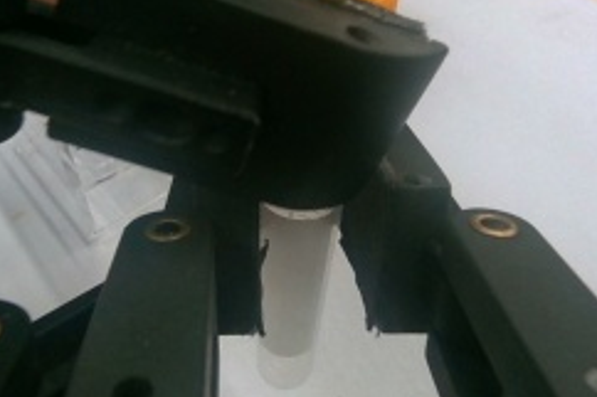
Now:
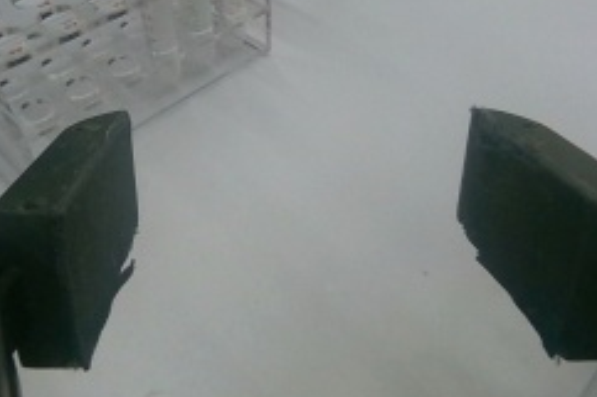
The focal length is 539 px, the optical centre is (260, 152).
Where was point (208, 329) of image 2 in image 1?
out of view
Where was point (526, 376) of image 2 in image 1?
out of view
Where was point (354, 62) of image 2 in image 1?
[431, 114]
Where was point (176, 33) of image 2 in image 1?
hidden
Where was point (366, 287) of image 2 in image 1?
hidden
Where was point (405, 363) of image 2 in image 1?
out of view
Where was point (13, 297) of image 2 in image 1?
on the gripper
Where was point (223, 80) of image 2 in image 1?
hidden
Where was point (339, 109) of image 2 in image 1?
hidden
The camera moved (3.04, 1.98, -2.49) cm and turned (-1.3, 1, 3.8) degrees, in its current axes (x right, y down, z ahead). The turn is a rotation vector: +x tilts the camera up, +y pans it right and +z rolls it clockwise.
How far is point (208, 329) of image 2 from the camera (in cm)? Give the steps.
Same point in image 1: out of view, so can't triangulate
Depth by eye ≈ 20.0 cm
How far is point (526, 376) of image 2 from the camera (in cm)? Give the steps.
Same point in image 1: out of view, so can't triangulate
Depth by eye ≈ 18.4 cm
